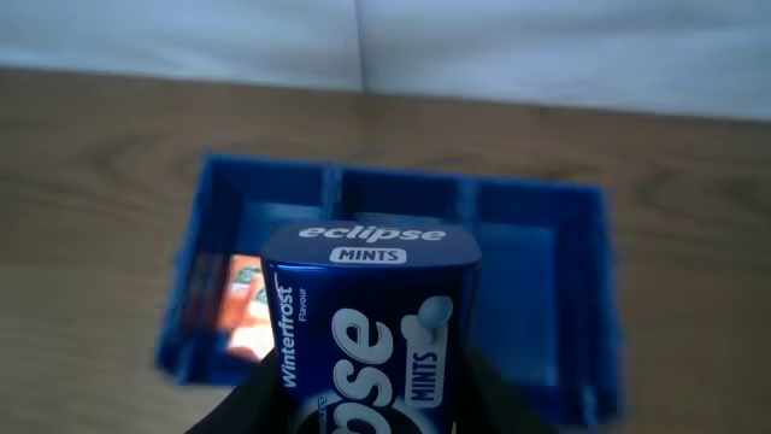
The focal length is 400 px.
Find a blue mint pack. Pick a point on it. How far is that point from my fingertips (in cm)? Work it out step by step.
Where the fingertips would meet: at (384, 342), depth: about 9.9 cm
Blue mint pack: at (370, 283), depth: about 6.0 cm
Ahead = object depth - fingertip depth = 6.0 - 9.9 = -3.9 cm
Right of the fingertips: about -0.2 cm
Down from the fingertips: about -2.1 cm
Total distance = sqrt(ahead^2 + right^2 + down^2) = sqrt((-3.9)^2 + (-0.2)^2 + (-2.1)^2) = 4.4 cm
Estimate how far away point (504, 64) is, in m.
0.340
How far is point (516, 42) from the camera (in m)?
0.316
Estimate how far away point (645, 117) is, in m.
0.404
